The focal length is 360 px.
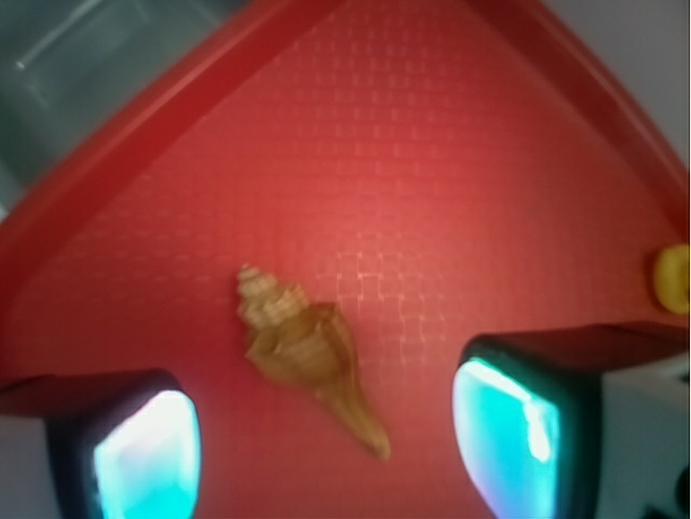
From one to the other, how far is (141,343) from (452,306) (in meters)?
0.122

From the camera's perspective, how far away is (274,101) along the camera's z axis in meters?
0.148

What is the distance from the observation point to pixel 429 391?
0.458 ft

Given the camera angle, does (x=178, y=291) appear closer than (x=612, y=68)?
Yes

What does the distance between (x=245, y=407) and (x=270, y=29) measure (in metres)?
0.151

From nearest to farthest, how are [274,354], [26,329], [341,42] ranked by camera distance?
[274,354] → [26,329] → [341,42]

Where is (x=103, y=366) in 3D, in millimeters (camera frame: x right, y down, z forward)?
(-84, 38, 128)

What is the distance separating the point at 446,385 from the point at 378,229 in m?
0.068

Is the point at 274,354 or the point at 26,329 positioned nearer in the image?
the point at 274,354

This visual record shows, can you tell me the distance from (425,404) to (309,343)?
0.205 ft

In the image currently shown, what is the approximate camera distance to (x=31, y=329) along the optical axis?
128 mm

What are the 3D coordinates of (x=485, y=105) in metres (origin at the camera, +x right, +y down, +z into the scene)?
(0.071, -0.072, 0.157)

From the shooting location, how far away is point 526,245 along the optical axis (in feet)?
0.497

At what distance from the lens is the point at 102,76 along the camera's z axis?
14.5cm

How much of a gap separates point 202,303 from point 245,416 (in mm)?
46

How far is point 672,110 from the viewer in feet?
0.563

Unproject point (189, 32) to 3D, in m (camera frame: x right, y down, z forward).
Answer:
(-0.062, -0.103, 0.151)

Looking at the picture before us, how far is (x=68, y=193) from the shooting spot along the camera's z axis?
0.400ft

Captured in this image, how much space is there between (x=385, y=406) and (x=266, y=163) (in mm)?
107

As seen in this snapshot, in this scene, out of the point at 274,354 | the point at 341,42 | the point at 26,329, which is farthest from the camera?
the point at 341,42

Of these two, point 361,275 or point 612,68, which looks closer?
point 361,275

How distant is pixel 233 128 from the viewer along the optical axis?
0.475 feet

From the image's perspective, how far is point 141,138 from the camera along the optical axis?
0.131 m
